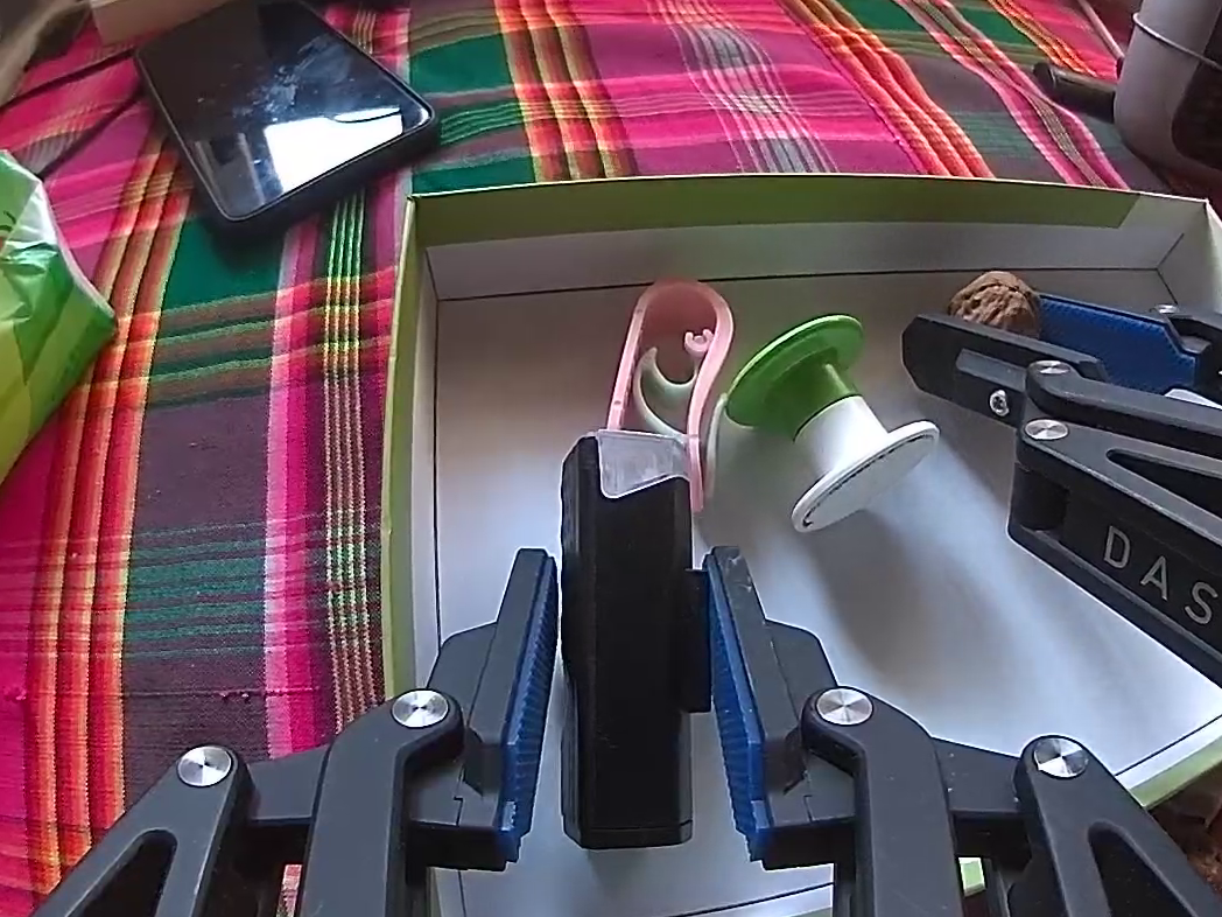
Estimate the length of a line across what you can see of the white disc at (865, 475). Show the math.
Real span ≈ 3.2 cm
Endpoints: (794, 527), (934, 427)
Span in pixels = √((934 − 794)² + (527 − 427)²) = 172 px
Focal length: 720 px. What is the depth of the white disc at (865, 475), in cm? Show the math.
Distance = focal length × real span ÷ span in pixels = 720 × 3.2 ÷ 172 = 13.4 cm
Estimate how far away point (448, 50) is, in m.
0.24
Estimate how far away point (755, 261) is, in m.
0.18
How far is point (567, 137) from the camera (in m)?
0.21
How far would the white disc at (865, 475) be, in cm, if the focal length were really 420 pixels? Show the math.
Distance = focal length × real span ÷ span in pixels = 420 × 3.2 ÷ 172 = 7.8 cm
